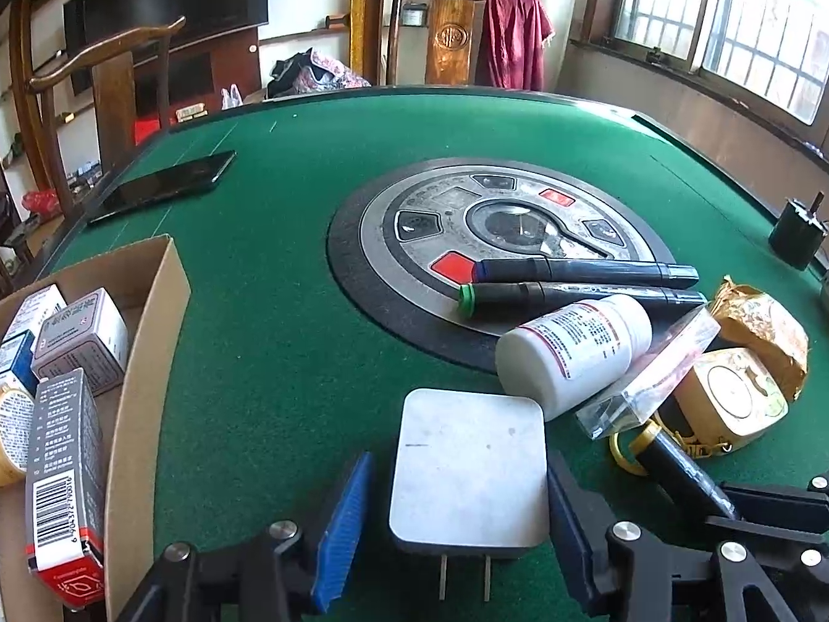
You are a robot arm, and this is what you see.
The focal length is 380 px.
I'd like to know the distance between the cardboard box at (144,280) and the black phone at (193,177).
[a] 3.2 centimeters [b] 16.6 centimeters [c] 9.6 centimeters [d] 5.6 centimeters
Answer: [b]
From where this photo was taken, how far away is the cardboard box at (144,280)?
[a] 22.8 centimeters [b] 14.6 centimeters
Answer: [b]
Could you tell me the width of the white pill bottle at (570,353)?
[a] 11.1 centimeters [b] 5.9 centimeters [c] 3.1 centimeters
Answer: [c]
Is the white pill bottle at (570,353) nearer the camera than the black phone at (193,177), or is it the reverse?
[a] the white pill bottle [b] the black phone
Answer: [a]
